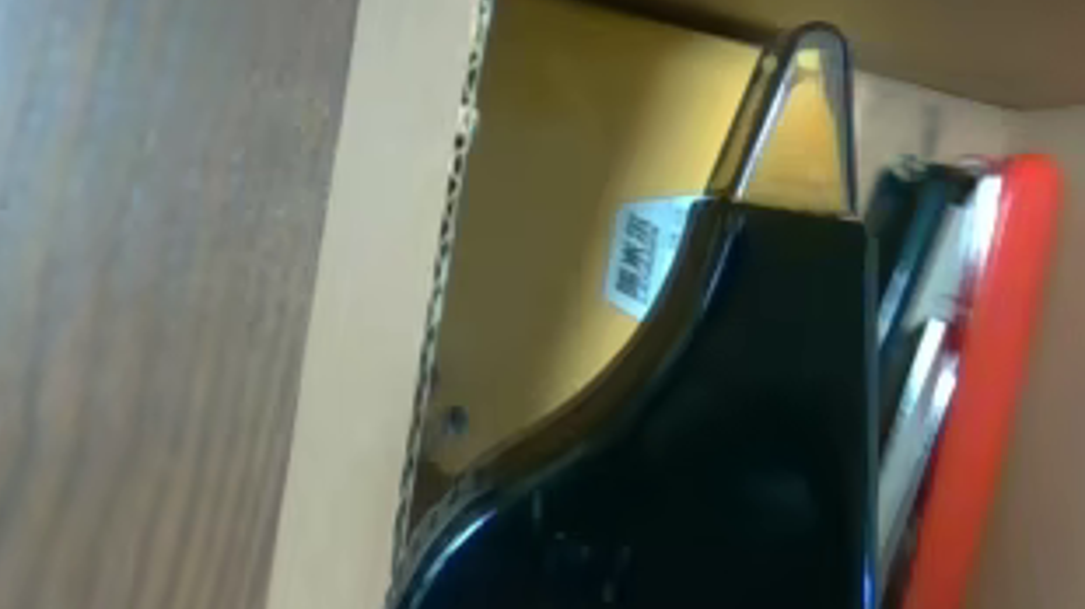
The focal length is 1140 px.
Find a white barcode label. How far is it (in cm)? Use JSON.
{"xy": [645, 222], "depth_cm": 19.0}
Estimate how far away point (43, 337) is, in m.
0.18
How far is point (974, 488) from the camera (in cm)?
21.1
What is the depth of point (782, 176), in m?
0.08
